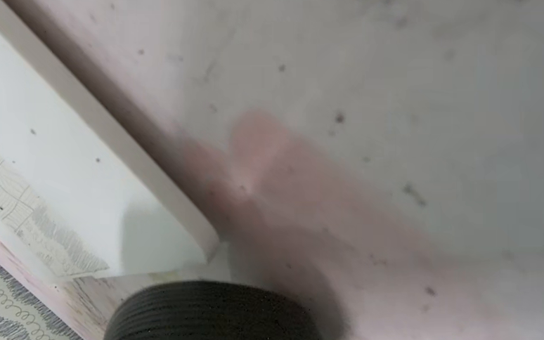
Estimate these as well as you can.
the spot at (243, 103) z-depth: 7.8 centimetres
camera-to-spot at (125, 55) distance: 8.5 centimetres
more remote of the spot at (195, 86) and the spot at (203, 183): the spot at (203, 183)
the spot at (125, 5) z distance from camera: 7.5 centimetres
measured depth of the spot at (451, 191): 6.9 centimetres
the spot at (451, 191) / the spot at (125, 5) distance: 5.5 centimetres
